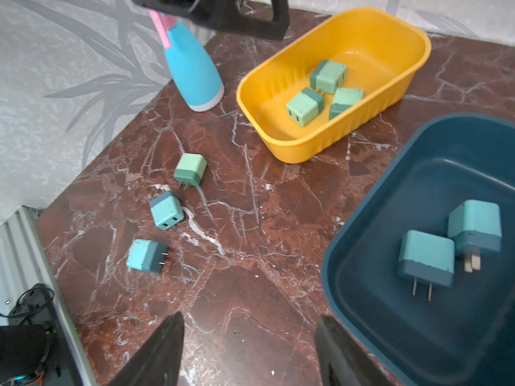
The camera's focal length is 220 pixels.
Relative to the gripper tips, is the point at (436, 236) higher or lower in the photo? higher
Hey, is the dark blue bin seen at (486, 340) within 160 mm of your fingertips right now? no
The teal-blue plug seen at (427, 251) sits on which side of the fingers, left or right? right
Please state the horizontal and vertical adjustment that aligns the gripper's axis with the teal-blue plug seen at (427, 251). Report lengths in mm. right 180, down 57
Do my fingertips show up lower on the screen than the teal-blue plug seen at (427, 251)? yes
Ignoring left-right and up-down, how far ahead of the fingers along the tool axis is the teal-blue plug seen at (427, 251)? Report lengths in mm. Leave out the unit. 118
